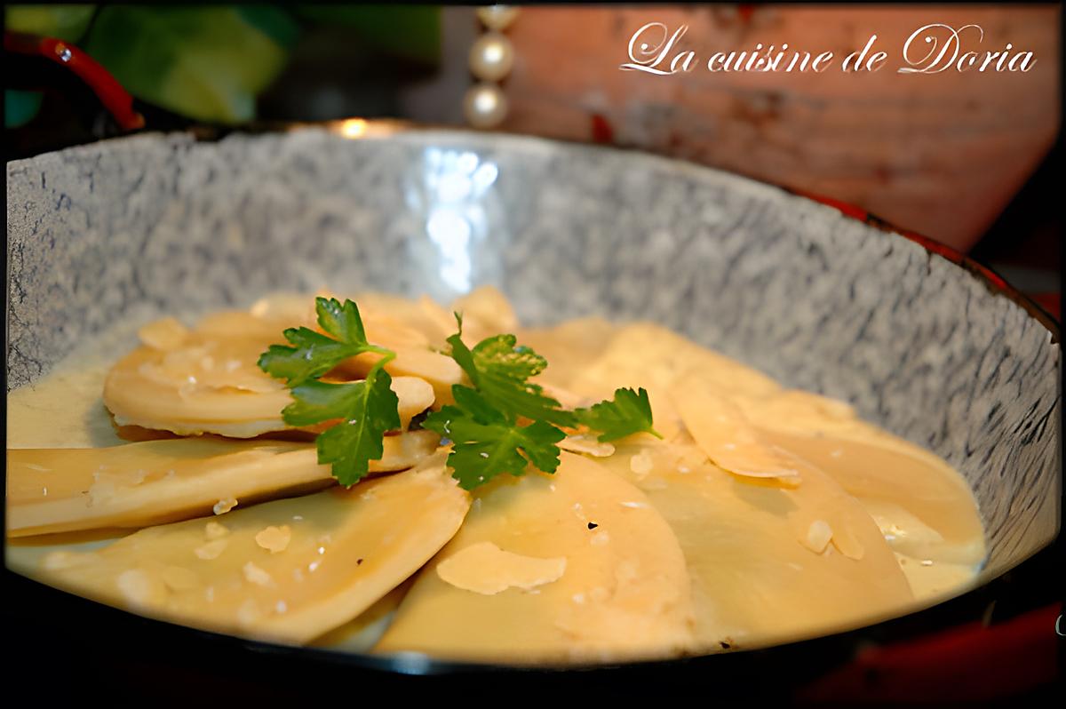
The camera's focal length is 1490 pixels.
What's the range from the camera to the parsley leaf at (x=336, y=400)? Tell me briefly. Around 26 centimetres.
So how far is the ravioli at (x=270, y=576) from the parsley leaf at (x=336, y=400)? Tell me briefly. Looks like 4 centimetres.
For this image, determine the depth of the parsley sprig at (x=467, y=422). Tell me briefly. About 27 centimetres.
Which is nearer in depth, the ravioli at (x=270, y=576) or point (x=656, y=297)? Answer in a sentence. The ravioli at (x=270, y=576) is closest.
I'm wondering how far the parsley sprig at (x=467, y=422) is from point (x=656, y=297). Tell me briefly. Close to 14 centimetres.
What's the camera's distance to point (x=33, y=375)? Tell me briefly. Somewhere near 33 centimetres.
what's the real distance point (x=33, y=375) to point (x=154, y=258)
Answer in a sentence. I'd say 6 centimetres.
Point (x=356, y=426) and point (x=154, y=258): which of them is farther from the lens? Tell me briefly. Point (x=154, y=258).
